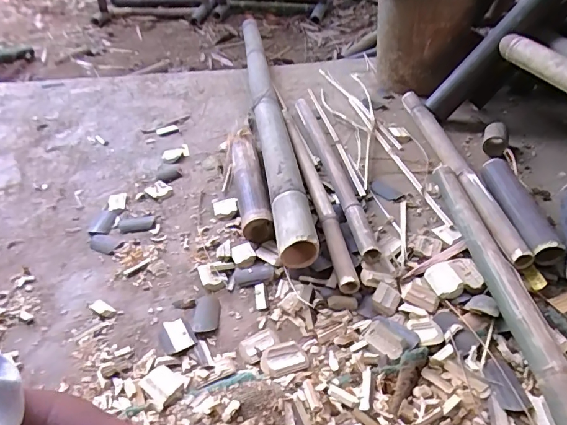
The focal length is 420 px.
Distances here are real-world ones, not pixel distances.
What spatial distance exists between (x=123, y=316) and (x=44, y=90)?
1.012 m

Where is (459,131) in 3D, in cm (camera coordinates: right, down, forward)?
(44.6, -20.7, 107.6)

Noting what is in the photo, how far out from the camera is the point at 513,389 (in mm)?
551

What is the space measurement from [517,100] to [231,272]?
98.1cm

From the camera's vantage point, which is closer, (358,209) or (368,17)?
(358,209)

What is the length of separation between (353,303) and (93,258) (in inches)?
18.91

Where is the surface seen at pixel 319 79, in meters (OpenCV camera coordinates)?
(0.116, -0.427, 1.362)

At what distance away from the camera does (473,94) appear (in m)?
1.082

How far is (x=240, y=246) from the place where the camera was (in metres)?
0.788

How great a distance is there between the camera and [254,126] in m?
1.100

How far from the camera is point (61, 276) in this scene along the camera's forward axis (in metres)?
0.758

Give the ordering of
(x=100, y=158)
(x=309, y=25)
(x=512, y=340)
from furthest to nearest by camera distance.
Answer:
1. (x=309, y=25)
2. (x=100, y=158)
3. (x=512, y=340)

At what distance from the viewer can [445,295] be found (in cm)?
67.6

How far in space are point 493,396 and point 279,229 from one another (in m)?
0.389

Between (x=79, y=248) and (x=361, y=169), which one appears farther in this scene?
(x=361, y=169)

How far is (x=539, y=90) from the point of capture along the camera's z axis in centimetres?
124.0

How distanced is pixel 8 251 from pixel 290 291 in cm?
54.8

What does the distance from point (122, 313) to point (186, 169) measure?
0.412m

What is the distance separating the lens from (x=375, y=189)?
2.976 ft

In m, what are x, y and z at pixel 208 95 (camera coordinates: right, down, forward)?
(-0.236, -0.368, 1.328)

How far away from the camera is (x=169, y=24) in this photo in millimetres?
2149

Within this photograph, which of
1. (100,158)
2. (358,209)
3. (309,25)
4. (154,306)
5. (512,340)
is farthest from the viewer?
(309,25)

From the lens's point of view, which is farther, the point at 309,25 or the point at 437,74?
the point at 309,25
